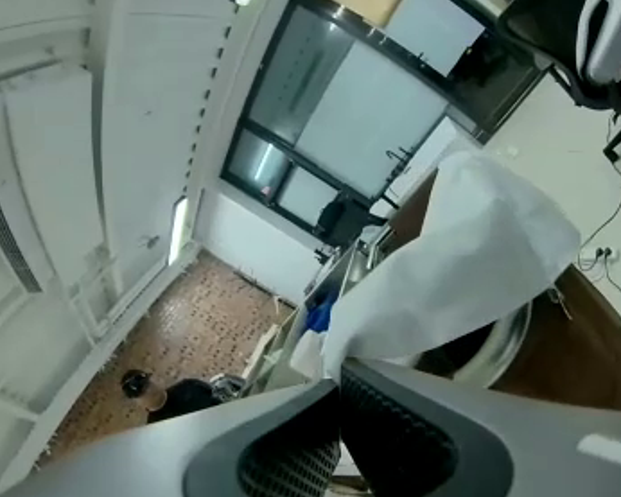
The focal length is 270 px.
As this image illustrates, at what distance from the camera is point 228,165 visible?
384.0 centimetres

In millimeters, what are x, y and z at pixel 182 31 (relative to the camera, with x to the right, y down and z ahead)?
(-1089, -1742, 1735)

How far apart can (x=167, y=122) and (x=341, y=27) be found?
2.030m

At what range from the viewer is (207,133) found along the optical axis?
3092mm

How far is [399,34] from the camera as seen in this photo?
2.152 metres

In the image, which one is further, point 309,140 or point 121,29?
point 309,140

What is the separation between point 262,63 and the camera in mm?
2745

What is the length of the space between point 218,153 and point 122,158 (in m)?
1.524

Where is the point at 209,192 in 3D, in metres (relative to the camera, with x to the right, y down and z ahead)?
(-1.492, -0.801, 3.826)

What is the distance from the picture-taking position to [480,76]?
2.158m

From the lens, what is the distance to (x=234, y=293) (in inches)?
173.13

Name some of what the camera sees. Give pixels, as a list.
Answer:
- cloth (467,250)

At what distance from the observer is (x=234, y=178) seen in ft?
12.923

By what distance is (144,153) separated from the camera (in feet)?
7.829

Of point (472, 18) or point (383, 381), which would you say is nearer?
point (383, 381)

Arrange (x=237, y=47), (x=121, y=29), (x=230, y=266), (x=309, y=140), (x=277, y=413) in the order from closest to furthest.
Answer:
(x=277, y=413) → (x=121, y=29) → (x=237, y=47) → (x=309, y=140) → (x=230, y=266)

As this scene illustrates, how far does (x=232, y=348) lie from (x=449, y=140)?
12.516 ft

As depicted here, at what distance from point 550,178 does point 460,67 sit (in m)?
1.600
